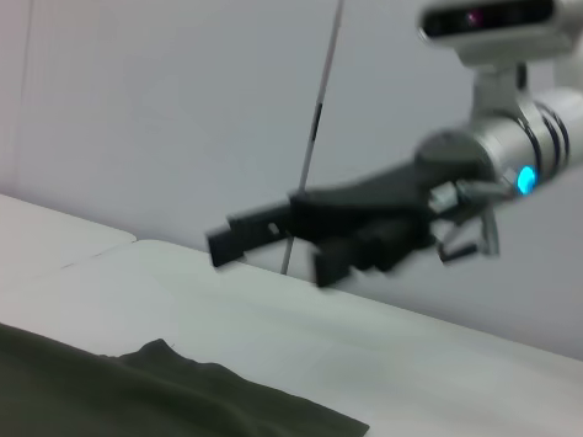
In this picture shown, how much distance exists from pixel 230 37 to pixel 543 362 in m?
0.48

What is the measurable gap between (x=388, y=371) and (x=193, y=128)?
39.2 centimetres

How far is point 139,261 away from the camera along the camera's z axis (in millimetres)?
821

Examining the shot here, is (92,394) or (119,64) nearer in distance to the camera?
(92,394)

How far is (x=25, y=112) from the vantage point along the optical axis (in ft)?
3.12

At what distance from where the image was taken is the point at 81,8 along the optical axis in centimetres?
90.5

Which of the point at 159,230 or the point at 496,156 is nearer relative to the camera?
the point at 496,156

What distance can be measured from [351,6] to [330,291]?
31.2cm

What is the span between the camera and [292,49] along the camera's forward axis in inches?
33.31

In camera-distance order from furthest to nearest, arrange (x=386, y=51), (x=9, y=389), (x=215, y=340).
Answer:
1. (x=386, y=51)
2. (x=215, y=340)
3. (x=9, y=389)

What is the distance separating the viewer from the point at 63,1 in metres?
0.91

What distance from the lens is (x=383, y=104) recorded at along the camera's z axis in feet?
2.72

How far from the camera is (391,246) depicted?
0.45m

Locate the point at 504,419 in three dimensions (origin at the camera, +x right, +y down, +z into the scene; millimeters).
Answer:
(171, 162, 612)

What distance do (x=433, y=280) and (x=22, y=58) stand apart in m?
0.57

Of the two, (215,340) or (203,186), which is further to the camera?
(203,186)

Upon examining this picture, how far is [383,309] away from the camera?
830 mm

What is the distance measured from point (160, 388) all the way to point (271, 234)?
0.14m

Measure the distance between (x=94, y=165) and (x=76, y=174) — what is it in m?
0.03

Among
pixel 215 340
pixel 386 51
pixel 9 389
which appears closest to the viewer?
pixel 9 389

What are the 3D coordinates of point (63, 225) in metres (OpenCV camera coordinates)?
(-0.276, 0.009, 0.895)

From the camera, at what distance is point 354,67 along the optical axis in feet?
2.73

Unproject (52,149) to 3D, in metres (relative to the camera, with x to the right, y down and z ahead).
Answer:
(-0.306, -0.088, 0.951)
